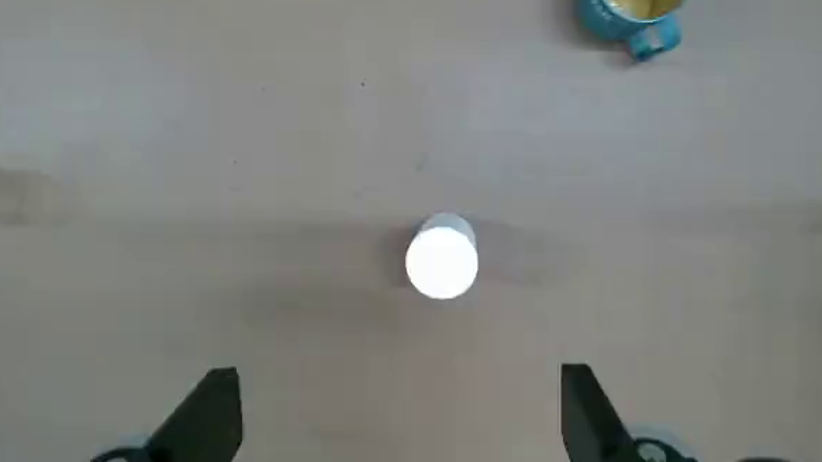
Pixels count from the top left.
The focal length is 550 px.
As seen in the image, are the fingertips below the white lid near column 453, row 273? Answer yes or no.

Yes.

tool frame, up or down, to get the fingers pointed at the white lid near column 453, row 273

In gripper coordinates, the vertical direction toward the white lid near column 453, row 273 is down.

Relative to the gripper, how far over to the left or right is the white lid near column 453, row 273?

Seen from the wrist camera, the white lid near column 453, row 273 is offset from the fingertips by 22 millimetres to the right.

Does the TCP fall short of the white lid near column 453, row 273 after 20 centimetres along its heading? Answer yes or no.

yes

